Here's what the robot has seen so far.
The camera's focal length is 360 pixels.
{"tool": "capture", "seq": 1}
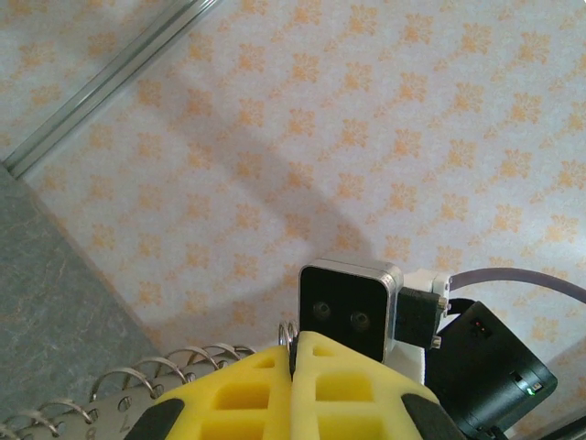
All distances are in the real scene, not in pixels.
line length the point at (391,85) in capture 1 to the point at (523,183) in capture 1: 29 cm.
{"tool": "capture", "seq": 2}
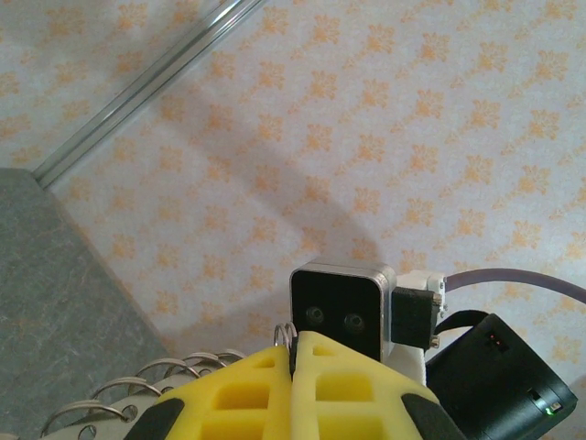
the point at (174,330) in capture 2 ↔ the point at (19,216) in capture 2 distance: 34 cm.
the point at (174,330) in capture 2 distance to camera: 72 cm.
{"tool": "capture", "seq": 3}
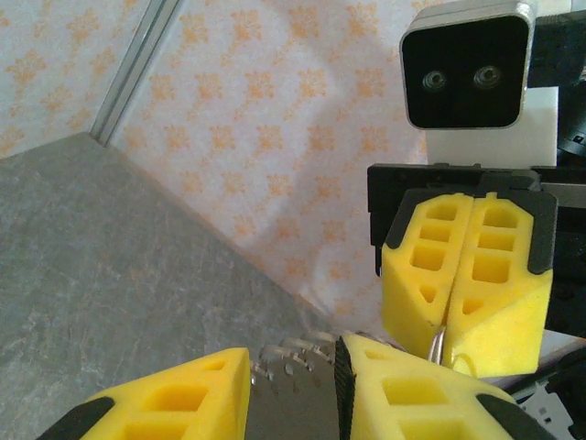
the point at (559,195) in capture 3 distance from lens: 15 cm.
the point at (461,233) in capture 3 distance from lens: 12 cm.
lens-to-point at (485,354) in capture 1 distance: 20 cm.
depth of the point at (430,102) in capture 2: 62 cm.
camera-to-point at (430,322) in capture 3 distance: 10 cm.
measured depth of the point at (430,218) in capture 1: 65 cm.
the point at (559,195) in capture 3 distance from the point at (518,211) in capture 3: 4 cm.
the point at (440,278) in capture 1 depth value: 17 cm.
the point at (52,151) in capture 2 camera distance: 67 cm.
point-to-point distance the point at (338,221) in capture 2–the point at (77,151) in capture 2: 51 cm.
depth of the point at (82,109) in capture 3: 64 cm.
